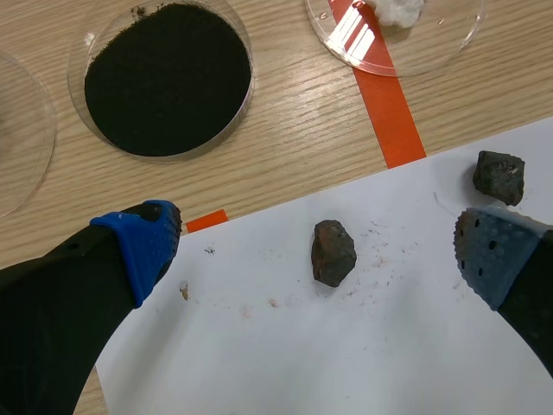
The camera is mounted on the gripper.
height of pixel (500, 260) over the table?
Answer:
approximately 75 mm
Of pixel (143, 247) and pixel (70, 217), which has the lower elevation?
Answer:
pixel (70, 217)
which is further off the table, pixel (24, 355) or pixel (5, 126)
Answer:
pixel (24, 355)
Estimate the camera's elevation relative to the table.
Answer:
approximately 162 mm
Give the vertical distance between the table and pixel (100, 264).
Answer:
approximately 83 mm
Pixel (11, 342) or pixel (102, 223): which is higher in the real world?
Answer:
pixel (11, 342)
